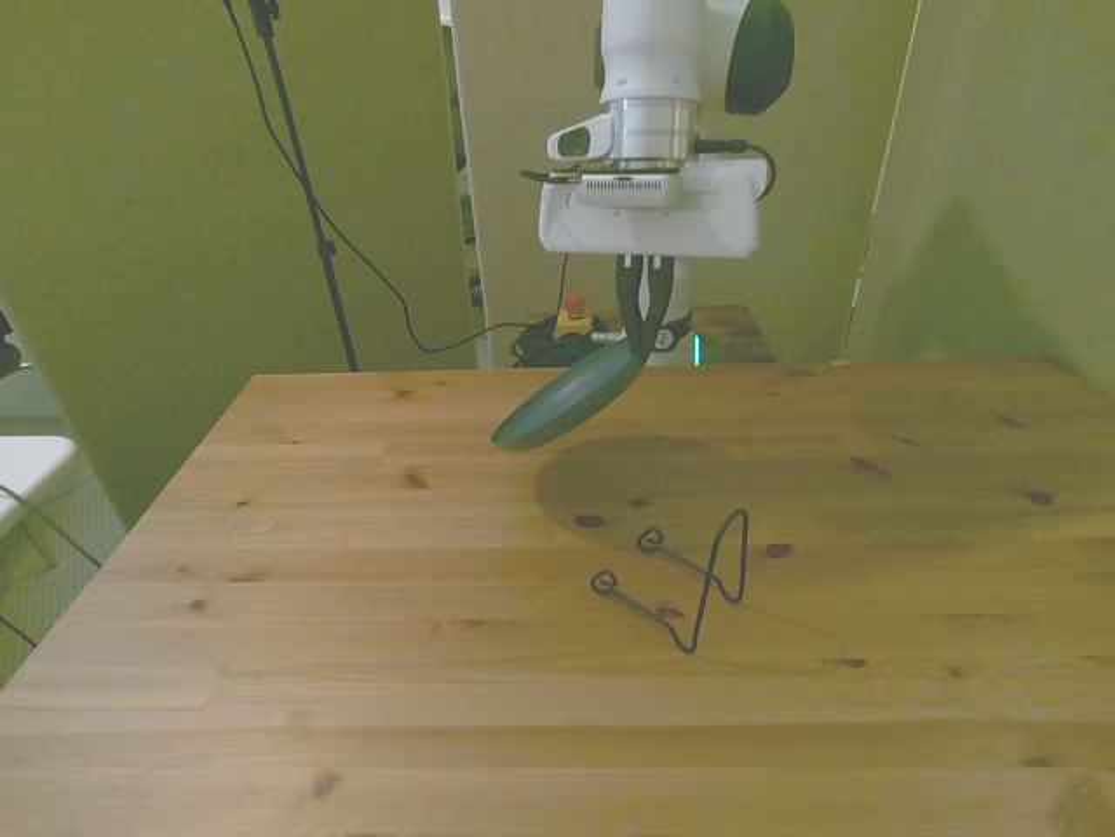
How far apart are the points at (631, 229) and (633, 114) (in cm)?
9.4
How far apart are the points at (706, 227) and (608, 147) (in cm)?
10.6
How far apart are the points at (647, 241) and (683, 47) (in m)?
0.152
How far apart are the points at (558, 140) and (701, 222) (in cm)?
14.4
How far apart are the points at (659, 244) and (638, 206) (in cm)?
3.8
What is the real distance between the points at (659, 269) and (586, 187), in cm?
9.9
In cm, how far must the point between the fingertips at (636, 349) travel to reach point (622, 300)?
5.0
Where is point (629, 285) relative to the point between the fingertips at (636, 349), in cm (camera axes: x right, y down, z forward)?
-1.0, -5.7, -2.6
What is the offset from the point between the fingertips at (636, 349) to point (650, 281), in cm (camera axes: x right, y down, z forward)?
0.9, -5.8, -3.5
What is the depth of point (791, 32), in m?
0.593
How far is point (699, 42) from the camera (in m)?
0.538
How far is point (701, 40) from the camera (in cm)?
53.9
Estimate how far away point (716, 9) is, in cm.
59.3
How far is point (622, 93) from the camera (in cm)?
54.6
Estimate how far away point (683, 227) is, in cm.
57.8
